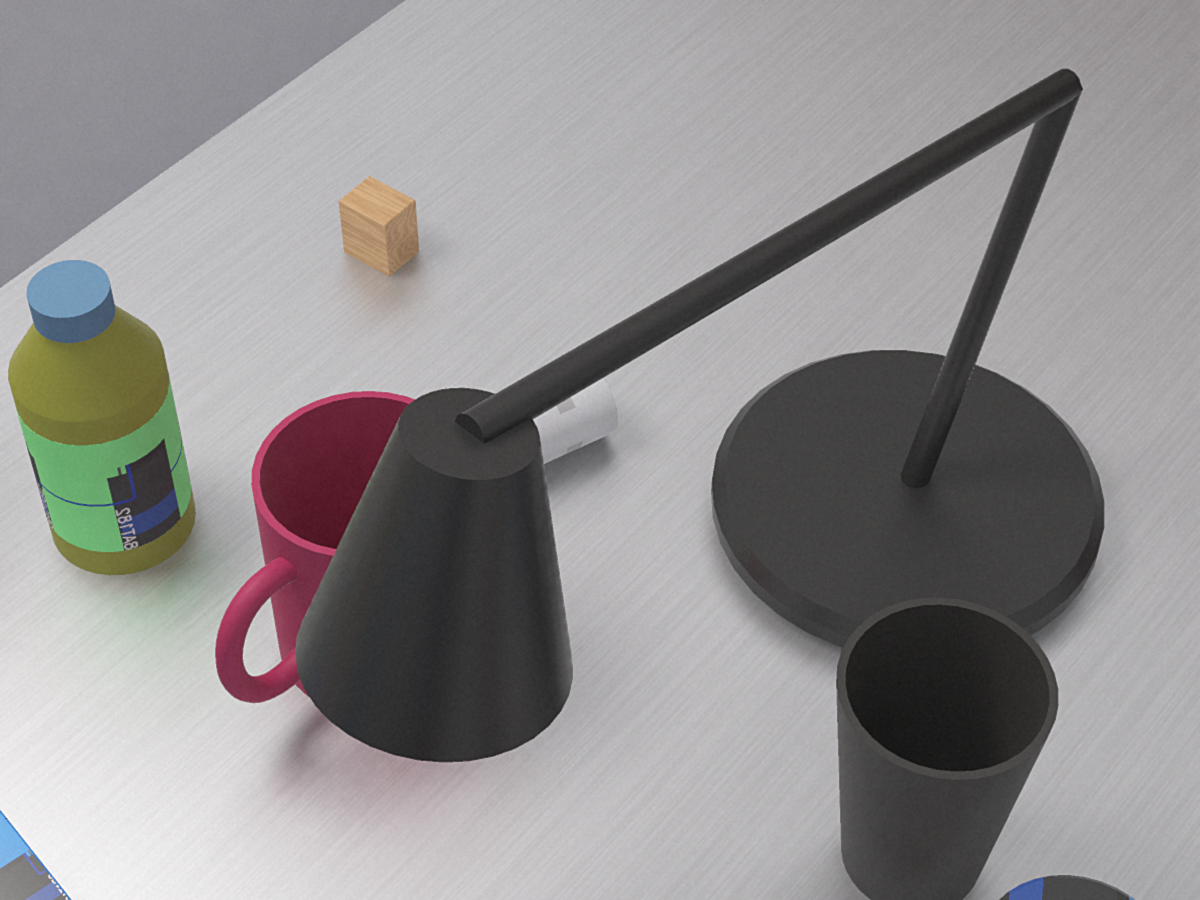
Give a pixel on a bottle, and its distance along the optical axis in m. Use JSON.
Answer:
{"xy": [100, 425], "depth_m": 0.821}

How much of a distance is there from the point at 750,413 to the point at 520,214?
0.565 feet

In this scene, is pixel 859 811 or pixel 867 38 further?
pixel 867 38

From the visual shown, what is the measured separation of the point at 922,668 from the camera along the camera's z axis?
2.529ft

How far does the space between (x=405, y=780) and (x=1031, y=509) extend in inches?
10.69

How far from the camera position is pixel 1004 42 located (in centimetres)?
111.4

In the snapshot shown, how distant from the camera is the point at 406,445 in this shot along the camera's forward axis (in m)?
0.61

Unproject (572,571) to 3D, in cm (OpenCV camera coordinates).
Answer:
(-1.1, 4.9, 89.0)

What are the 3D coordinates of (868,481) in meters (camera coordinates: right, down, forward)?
(0.108, 0.013, 0.898)

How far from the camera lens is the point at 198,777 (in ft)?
2.70

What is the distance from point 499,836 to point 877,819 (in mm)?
146

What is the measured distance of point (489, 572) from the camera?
0.62m

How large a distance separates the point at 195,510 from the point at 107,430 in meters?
0.09

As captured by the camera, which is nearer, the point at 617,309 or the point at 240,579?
the point at 240,579

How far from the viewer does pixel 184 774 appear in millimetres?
825

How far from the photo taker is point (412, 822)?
0.81 metres

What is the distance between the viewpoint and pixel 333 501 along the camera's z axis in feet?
2.81

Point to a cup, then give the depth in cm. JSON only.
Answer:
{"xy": [937, 717], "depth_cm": 78.7}

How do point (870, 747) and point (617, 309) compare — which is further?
point (617, 309)
